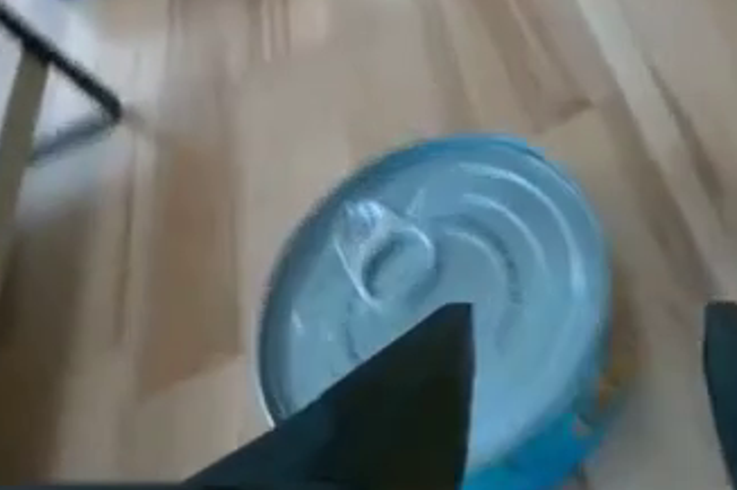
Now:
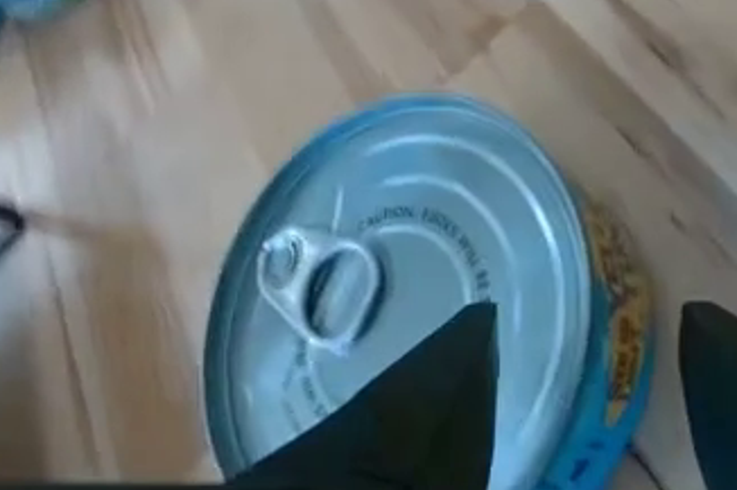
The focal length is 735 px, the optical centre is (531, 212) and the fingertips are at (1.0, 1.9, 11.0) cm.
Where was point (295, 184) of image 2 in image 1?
[390, 173]
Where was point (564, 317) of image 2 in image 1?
[569, 337]
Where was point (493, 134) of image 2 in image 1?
[559, 190]
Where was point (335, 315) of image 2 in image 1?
[388, 282]
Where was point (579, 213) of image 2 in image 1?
[608, 268]
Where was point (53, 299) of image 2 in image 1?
[125, 187]
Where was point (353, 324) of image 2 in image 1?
[401, 295]
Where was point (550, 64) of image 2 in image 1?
[615, 151]
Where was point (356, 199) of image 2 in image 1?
[432, 200]
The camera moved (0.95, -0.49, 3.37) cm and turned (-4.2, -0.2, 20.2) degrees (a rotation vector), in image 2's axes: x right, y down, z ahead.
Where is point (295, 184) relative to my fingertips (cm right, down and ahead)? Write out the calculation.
Same point in image 1: (390, 173)
Lens distortion: small
Corrected for the turn = (390, 173) rotated by (4.2, 0.2, -20.2) degrees = (378, 171)
Disparity in x = 378 − 295 = 83 px
Pixels from centre = 378 − 531 = -153 px
Depth = (focal length × move right − pixels from centre × move ahead) ÷ disparity = (735 × 0.95 − (-153) × 3.37) ÷ 83 = (698.25 − (-515.61)) ÷ 83 = 1213.86 ÷ 83 = 14.6 cm
Right of the camera = (x − centre x) × depth ÷ focal length = (295 − 531) × 14.6 ÷ 735 = -4.7 cm
Down from the camera = (y − centre y) × depth ÷ focal length = (184 − 212) × 14.6 ÷ 735 = -0.6 cm
Offset = (right, down, depth) − fingertips = (-4.7, -0.6, 14.6) − (1.0, 1.9, 11.0) = (-5.7, -2.5, 3.6) cm
Is that point where the fingertips would close? no
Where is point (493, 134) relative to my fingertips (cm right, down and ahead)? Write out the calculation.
Same point in image 1: (559, 190)
Lens distortion: small
Corrected for the turn = (559, 190) rotated by (4.2, 0.2, -20.2) degrees = (543, 128)
Disparity in x = 543 − 493 = 50 px
Pixels from centre = 543 − 531 = 12 px
Depth = (focal length × move right − pixels from centre × move ahead) ÷ disparity = (735 × 0.95 − 12 × 3.37) ÷ 50 = (698.25 − 40.44) ÷ 50 = 657.81 ÷ 50 = 13.2 cm
Right of the camera = (x − centre x) × depth ÷ focal length = (493 − 531) × 13.2 ÷ 735 = -0.7 cm
Down from the camera = (y − centre y) × depth ÷ focal length = (134 − 212) × 13.2 ÷ 735 = -1.4 cm
Offset = (right, down, depth) − fingertips = (-0.7, -1.4, 13.2) − (1.0, 1.9, 11.0) = (-1.7, -3.3, 2.2) cm
Is that point where the fingertips would close? no
